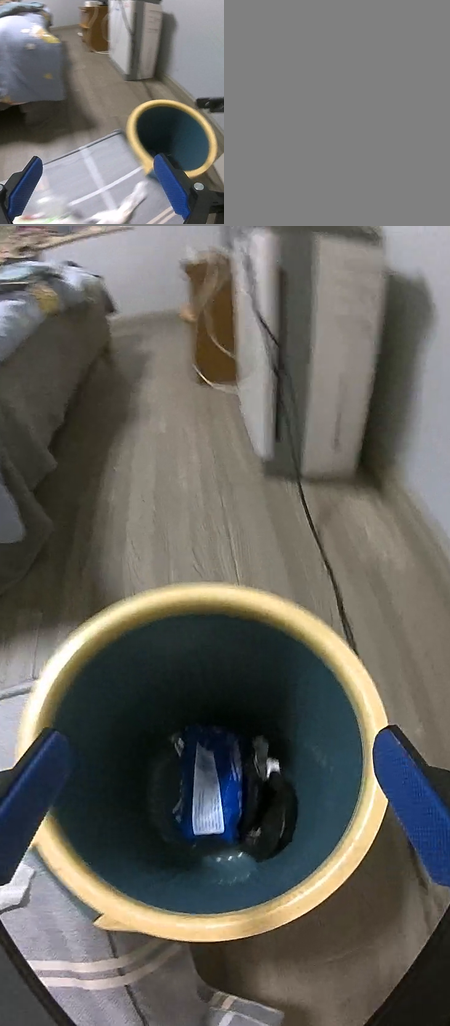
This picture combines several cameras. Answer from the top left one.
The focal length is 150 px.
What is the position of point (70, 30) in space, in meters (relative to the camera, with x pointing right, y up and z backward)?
(-0.757, 1.562, -2.409)

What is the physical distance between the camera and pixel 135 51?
2.909 feet

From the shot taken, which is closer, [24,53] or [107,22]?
[24,53]

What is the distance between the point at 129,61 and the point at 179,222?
0.909m

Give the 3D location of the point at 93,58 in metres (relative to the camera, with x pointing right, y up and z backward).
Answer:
(-0.167, 0.515, -1.331)

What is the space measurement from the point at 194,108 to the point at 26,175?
90.4cm

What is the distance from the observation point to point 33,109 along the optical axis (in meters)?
0.617

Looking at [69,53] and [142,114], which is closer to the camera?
[142,114]

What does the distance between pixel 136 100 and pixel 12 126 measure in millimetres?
733

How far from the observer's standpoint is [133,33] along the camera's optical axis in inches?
31.38

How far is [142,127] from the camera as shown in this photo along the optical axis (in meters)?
0.452

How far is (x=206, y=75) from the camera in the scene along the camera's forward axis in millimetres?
664

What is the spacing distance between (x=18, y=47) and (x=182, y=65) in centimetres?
88.5

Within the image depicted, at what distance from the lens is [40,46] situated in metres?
0.457

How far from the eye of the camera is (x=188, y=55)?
751 millimetres

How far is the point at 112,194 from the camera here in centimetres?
26.8

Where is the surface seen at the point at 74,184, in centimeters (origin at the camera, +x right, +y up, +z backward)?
(-7.8, -15.5, -27.9)

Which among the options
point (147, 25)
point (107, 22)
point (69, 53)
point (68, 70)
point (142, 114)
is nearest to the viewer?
point (142, 114)

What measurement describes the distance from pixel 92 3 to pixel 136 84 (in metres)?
0.917

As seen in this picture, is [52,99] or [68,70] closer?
[52,99]

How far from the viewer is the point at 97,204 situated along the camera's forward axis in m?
0.251

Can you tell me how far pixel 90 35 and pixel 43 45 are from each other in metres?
0.997

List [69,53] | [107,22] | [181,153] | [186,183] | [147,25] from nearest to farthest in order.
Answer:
[186,183], [181,153], [147,25], [107,22], [69,53]
